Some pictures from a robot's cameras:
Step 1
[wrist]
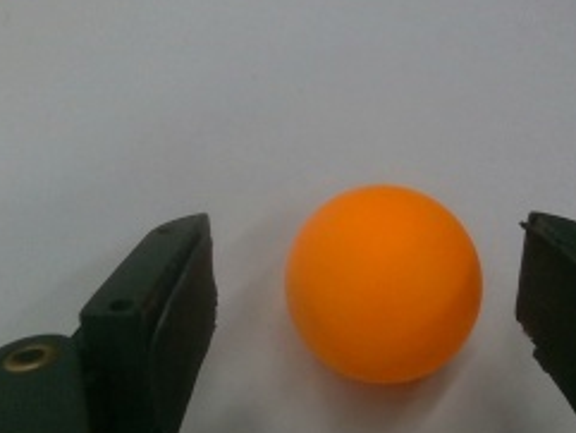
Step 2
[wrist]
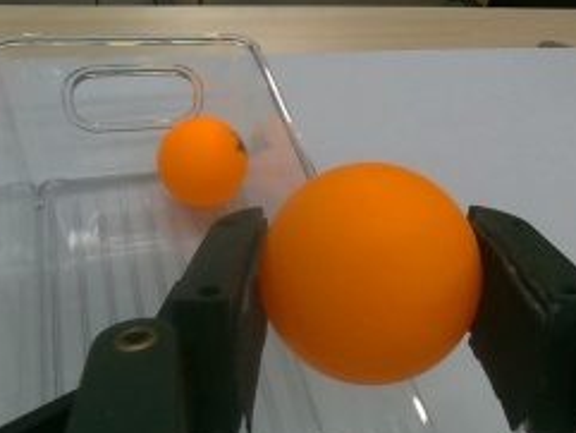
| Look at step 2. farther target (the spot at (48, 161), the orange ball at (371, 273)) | spot at (48, 161) |
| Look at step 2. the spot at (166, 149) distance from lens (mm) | 227 |
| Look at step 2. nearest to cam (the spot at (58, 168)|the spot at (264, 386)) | spot at (264, 386) |
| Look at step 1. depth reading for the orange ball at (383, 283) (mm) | 92 |
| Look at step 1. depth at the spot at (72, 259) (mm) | 126 |
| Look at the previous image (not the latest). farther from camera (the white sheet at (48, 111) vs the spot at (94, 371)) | white sheet at (48, 111) |
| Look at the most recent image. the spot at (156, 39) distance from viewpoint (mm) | 211 |
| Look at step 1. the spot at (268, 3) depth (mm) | 203 |
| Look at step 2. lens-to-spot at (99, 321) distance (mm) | 207 |
